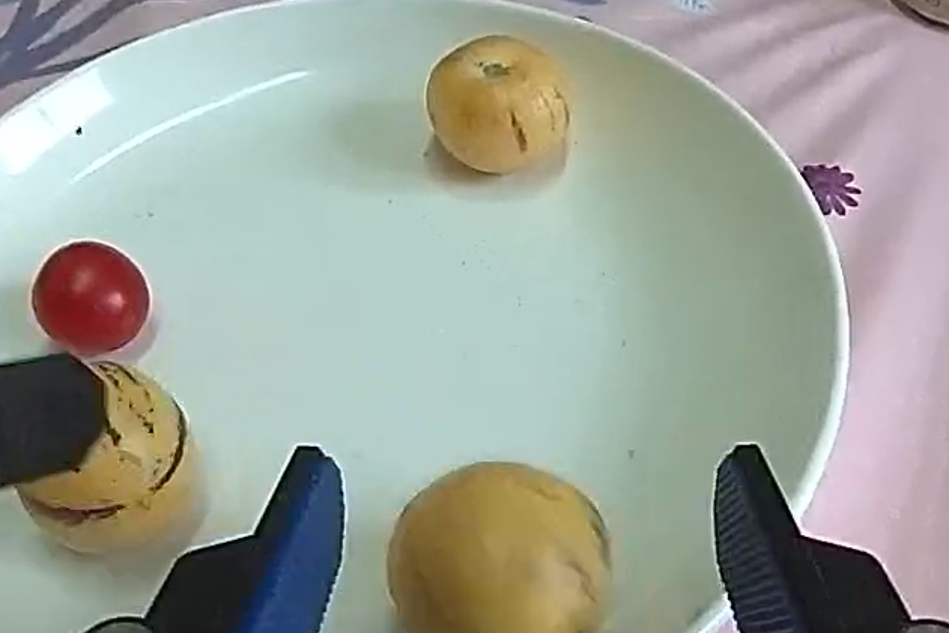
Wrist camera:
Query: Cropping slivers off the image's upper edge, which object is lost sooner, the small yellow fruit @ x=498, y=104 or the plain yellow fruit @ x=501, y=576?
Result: the small yellow fruit
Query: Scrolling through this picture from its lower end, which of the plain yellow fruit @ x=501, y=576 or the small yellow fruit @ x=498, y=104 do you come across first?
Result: the plain yellow fruit
